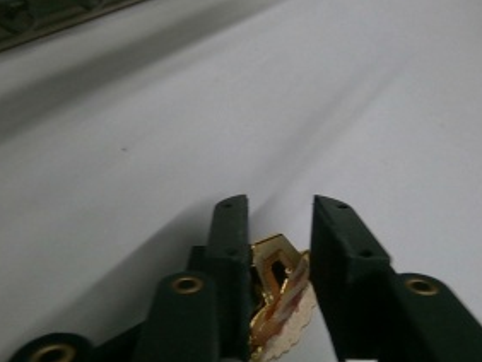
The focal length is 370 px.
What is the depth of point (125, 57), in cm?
14.0
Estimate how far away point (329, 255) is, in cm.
8.4
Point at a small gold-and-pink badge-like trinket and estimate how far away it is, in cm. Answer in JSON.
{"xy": [281, 284], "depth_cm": 9.0}
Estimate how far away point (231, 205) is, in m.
0.095
